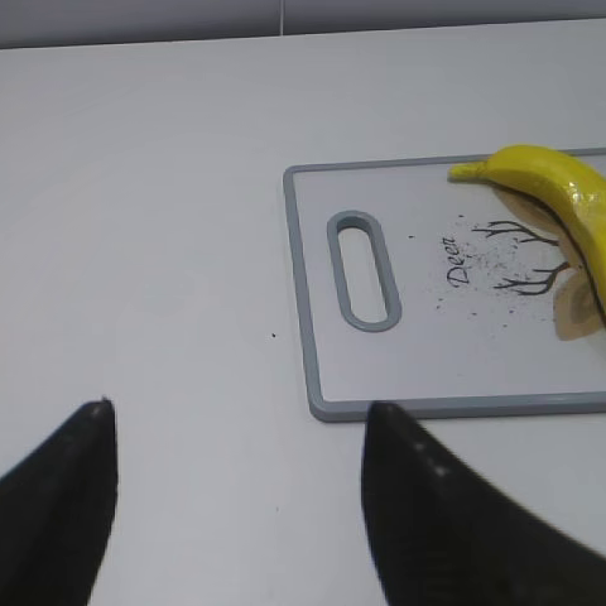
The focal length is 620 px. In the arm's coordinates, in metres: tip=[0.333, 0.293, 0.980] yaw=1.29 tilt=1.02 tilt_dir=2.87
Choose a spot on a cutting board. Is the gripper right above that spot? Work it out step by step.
Cutting board: pixel (308, 316)
Where the gripper would land: below the picture
Error right in the picture ~ 0.048 m
Error up in the picture ~ 0.188 m
Picture right, in the arm's axes = (cos(yaw), sin(yaw)) = (cos(1.29), sin(1.29)) = (0.277, 0.961)
Picture up, in the arm's axes = (-sin(yaw), cos(yaw)) = (-0.961, 0.277)
Move = error right * picture right + error up * picture up = 0.048 * (0.277, 0.961) + 0.188 * (-0.961, 0.277) = (-0.167, 0.098) m
Goal = tip + move = (0.333, 0.293) + (-0.167, 0.098) = (0.166, 0.391) m
Distance to move = sqrt((-0.167)**2 + 0.098**2) = 0.194 m
Lined up (within 0.02 m)? 0.194 >= 0.02, so no
